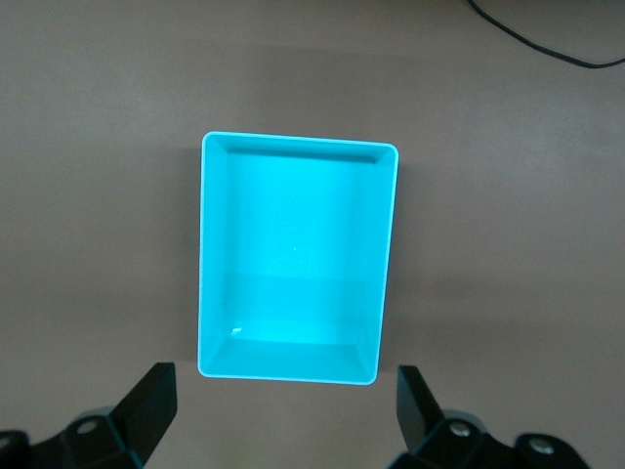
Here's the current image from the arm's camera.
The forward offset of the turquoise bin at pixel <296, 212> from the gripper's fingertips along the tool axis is 39.8 centimetres.
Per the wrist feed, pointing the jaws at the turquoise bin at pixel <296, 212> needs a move up.
